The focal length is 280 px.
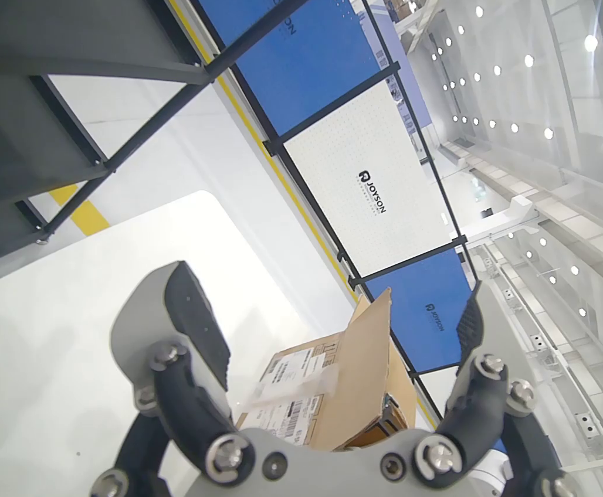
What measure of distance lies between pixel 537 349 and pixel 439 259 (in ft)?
13.666

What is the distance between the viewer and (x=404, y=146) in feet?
7.360

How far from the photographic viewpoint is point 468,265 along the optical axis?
262.9 centimetres

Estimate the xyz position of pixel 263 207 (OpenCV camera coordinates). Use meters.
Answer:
(-0.268, -0.294, 2.098)

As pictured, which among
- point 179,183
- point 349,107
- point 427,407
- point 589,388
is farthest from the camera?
point 589,388

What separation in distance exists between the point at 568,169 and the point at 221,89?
18.229 ft

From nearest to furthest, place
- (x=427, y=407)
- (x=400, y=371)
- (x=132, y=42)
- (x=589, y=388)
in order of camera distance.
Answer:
(x=132, y=42), (x=400, y=371), (x=427, y=407), (x=589, y=388)

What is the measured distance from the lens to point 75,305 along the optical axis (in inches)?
12.69

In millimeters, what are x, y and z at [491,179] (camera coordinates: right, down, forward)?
(3841, -1430, 5347)

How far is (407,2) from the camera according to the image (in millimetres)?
4790

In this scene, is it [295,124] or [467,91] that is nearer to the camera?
[295,124]

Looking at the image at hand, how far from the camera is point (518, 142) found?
5145 mm

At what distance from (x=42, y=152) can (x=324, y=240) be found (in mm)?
2327

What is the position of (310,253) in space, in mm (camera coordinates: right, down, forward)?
(79, 44, 2431)

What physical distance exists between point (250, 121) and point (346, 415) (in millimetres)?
2541

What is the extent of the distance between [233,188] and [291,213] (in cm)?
65.7

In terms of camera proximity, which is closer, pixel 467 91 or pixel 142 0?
pixel 142 0

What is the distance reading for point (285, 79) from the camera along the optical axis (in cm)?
226.5

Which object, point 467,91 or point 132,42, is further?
point 467,91

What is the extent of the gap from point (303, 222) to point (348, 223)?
446 mm

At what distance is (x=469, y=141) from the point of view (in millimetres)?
5884

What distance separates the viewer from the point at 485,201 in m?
5.360

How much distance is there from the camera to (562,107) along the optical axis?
3846 mm
